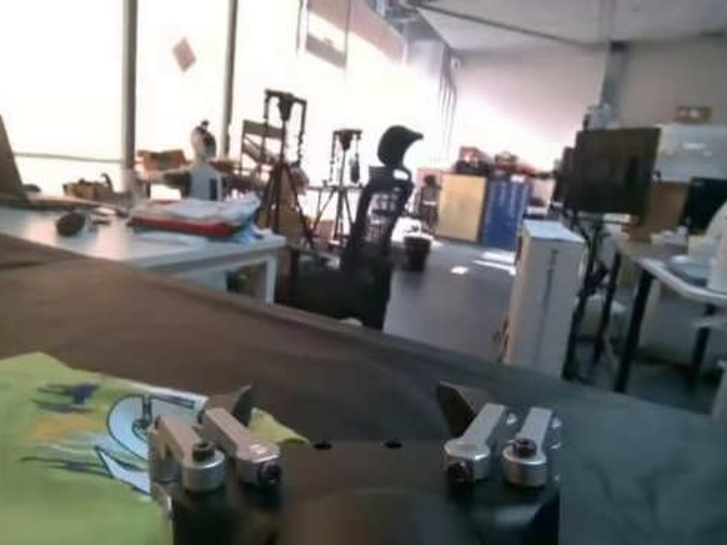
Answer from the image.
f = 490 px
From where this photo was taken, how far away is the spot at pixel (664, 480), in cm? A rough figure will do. Looks like 37 cm.
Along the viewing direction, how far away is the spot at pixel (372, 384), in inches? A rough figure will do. Roughly 18 in.
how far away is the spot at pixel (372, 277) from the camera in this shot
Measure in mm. That's 2097 mm.
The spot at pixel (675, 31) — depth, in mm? Roughly 6576 mm from the viewpoint.
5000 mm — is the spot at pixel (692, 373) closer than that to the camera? yes
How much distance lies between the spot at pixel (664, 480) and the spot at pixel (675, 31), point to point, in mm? Roughly 7937 mm.
